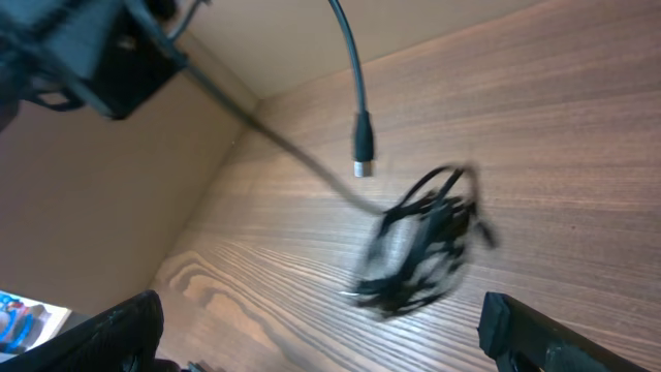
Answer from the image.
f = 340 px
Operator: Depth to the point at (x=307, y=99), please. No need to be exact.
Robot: Approximately 0.91 m.
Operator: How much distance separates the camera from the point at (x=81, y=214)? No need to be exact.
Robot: Approximately 0.81 m.
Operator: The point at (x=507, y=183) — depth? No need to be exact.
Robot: Approximately 0.41 m.
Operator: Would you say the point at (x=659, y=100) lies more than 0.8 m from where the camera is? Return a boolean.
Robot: False
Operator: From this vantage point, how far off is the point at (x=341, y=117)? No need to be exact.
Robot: Approximately 0.75 m.
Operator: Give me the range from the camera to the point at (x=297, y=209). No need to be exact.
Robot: Approximately 0.66 m.
